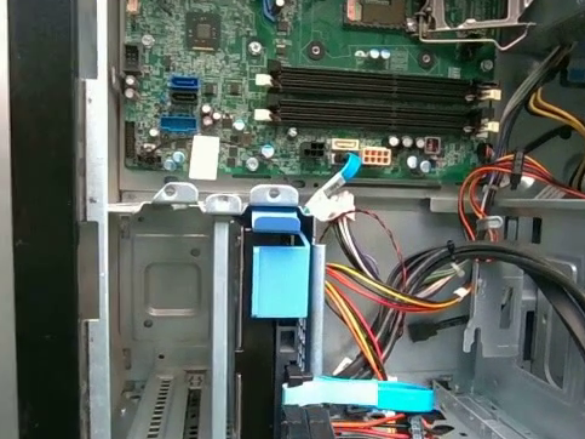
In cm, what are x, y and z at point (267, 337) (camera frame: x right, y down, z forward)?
(-1.0, 4.5, 17.9)

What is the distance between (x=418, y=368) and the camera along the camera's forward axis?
13.99 inches

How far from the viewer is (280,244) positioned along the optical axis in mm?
177

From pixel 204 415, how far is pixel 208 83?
19.9cm

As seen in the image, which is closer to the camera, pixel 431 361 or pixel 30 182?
pixel 30 182

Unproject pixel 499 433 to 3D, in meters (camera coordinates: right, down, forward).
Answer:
(0.117, 0.121, 0.265)

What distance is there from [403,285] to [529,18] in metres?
0.19

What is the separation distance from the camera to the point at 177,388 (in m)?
0.29

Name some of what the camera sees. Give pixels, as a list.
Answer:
- flat blue cable [360, 394]

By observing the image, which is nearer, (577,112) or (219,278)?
(219,278)

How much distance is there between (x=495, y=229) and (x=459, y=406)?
0.12 m

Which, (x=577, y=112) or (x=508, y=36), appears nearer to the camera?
(x=508, y=36)

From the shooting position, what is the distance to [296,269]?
0.575 ft

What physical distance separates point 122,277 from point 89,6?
0.20m

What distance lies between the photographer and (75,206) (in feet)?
0.48

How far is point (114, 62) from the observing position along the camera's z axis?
28.1 centimetres

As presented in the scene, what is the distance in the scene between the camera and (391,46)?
324 mm

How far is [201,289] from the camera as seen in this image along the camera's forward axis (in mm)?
325
